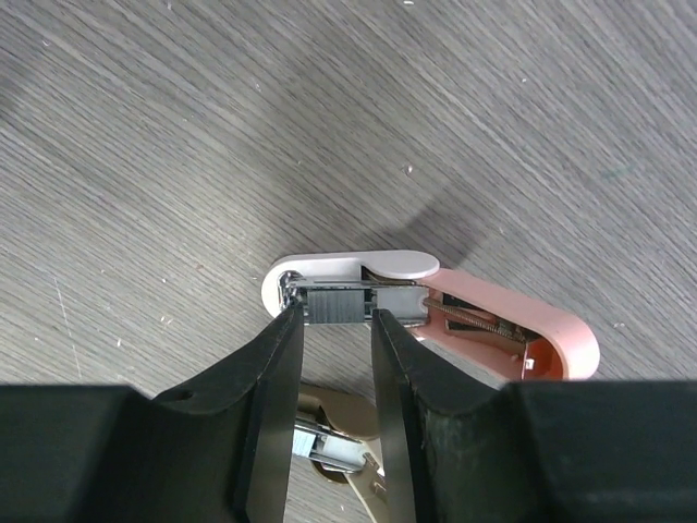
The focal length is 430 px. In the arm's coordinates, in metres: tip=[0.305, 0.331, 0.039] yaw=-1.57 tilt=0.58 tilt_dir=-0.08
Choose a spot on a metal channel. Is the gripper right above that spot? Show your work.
Metal channel: at (337, 450)
Where the gripper would land: (335, 310)
Gap right in the image ≈ 0.001 m
Gap up in the image ≈ -0.063 m
Image right, in the arm's axes = (cos(yaw), sin(yaw)) = (cos(-1.57), sin(-1.57)) = (0.001, -1.000)
Image up, in the arm's axes = (-sin(yaw), cos(yaw)) = (1.000, 0.001)
Move = gap right × image right + gap up × image up = 0.001 × (0.001, -1.000) + (-0.063) × (1.000, 0.001) = (-0.063, -0.001) m
Target = tip + move = (0.305, 0.331) + (-0.063, -0.001) = (0.242, 0.330) m
Length of the move = √((-0.063)² + (-0.001)²) = 0.063 m
Lined up (within 0.02 m)? 0.063 ≥ 0.02, so no
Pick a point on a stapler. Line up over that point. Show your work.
Stapler: at (512, 320)
Where the gripper would land: (335, 310)
Gap right in the image ≈ 0.048 m
Gap up in the image ≈ 0.011 m, after correcting for the viewing angle (in raw pixels, the point is below the landing spot)
Image right, in the arm's axes = (cos(yaw), sin(yaw)) = (cos(-1.57), sin(-1.57)) = (0.001, -1.000)
Image up, in the arm's axes = (-sin(yaw), cos(yaw)) = (1.000, 0.001)
Move = gap right × image right + gap up × image up = 0.048 × (0.001, -1.000) + 0.011 × (1.000, 0.001) = (0.011, -0.048) m
Target = tip + move = (0.305, 0.331) + (0.011, -0.048) = (0.316, 0.283) m
Length of the move = √(0.011² + (-0.048)²) = 0.049 m
Lined up before moving (within 0.02 m)? 0.049 ≥ 0.02, so no
